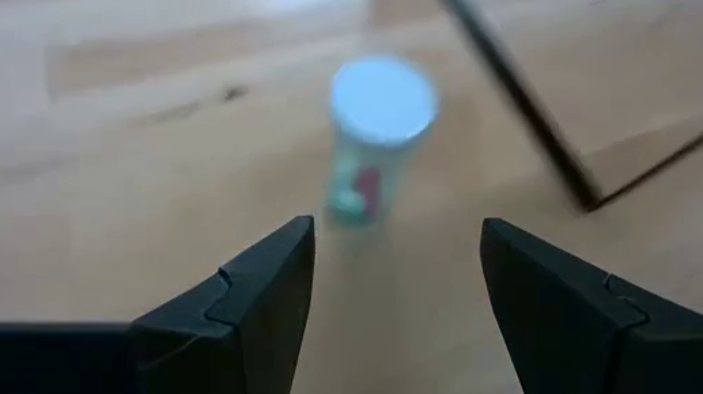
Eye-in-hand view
The white cap @ <382, 95> appears at a camera distance of 4in.
